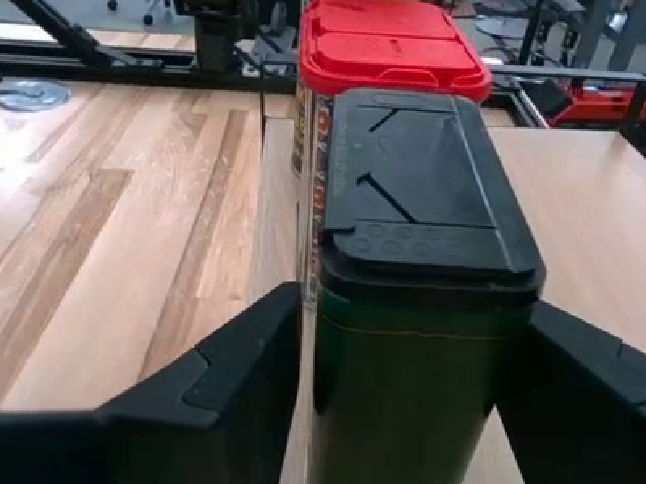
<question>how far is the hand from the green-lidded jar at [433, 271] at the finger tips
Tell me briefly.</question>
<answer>The green-lidded jar at [433, 271] is located 0.039 meters from the end effector's fingertips.</answer>
